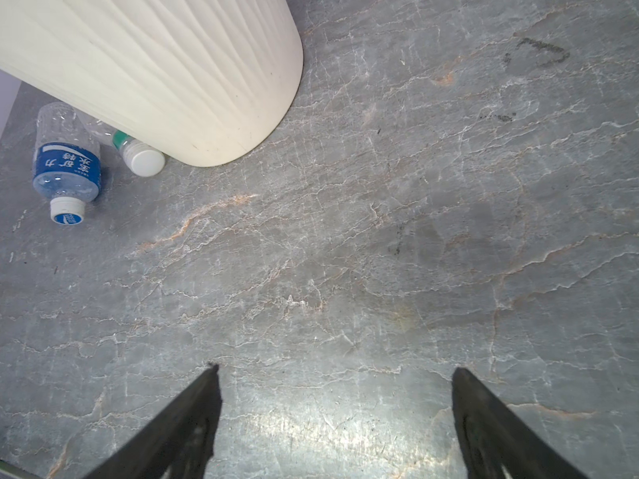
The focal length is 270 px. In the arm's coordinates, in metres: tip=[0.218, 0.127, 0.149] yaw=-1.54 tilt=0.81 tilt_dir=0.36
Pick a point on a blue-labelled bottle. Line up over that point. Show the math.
Blue-labelled bottle: at (66, 160)
Where the gripper would land: (386, 344)
Error right in the image ≈ -0.371 m
Error up in the image ≈ 0.194 m
Image right, in the arm's axes = (cos(yaw), sin(yaw)) = (cos(-1.54), sin(-1.54)) = (0.031, -1.000)
Image up, in the arm's axes = (-sin(yaw), cos(yaw)) = (1.000, 0.031)
Move = error right * image right + error up * image up = -0.371 * (0.031, -1.000) + 0.194 * (1.000, 0.031) = (0.182, 0.377) m
Goal = tip + move = (0.218, 0.127) + (0.182, 0.377) = (0.400, 0.504) m
Length of the move = sqrt(0.182^2 + 0.377^2) = 0.419 m
Lined up before the move (within 0.02 m)? 0.419 >= 0.02, so no
